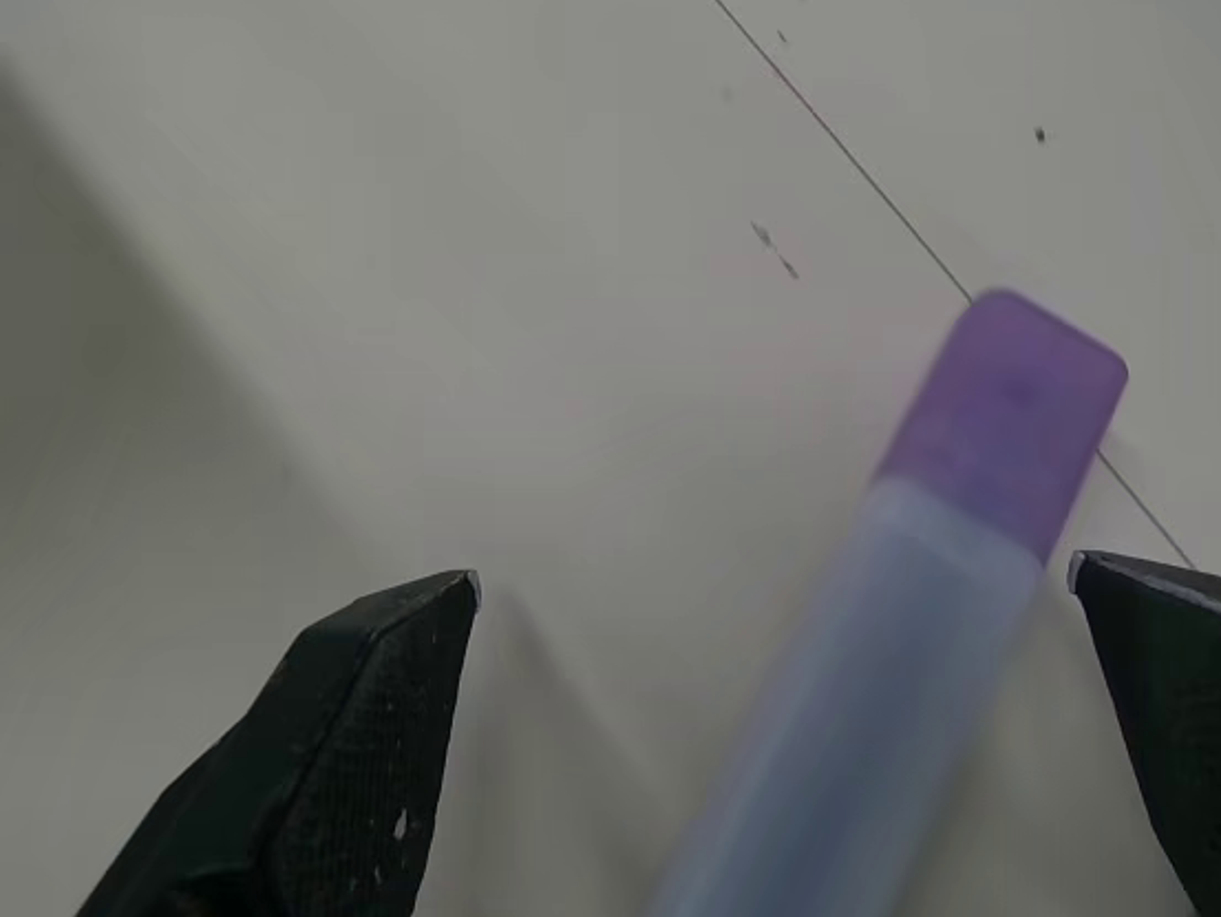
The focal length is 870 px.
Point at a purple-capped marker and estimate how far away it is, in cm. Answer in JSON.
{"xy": [884, 637], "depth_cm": 10.1}
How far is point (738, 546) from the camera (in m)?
0.116
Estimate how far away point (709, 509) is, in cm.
11.8
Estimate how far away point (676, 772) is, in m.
0.106
